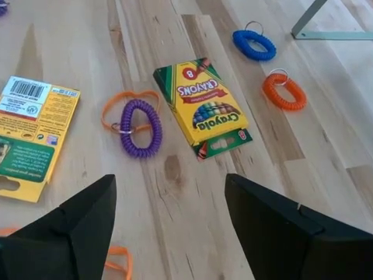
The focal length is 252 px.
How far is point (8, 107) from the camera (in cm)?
23.2
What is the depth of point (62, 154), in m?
0.23
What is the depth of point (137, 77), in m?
0.29
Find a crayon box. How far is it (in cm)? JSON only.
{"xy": [15, 138], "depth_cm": 22.0}
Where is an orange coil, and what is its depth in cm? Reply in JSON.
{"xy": [284, 92], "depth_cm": 31.4}
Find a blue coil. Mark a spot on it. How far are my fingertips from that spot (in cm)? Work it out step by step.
Where the fingertips would meet: at (177, 180), depth ≈ 10.9 cm
Blue coil: at (255, 44), depth ≈ 34.5 cm
Forward = object depth - fingertip depth = 34.5 - 10.9 = 23.6 cm
Right of the fingertips ≈ 13.1 cm
Down from the fingertips ≈ -14.7 cm
Straight-line distance = √(forward² + right² + down²) = √(23.6² + 13.1² + (-14.7)²) = 30.7 cm
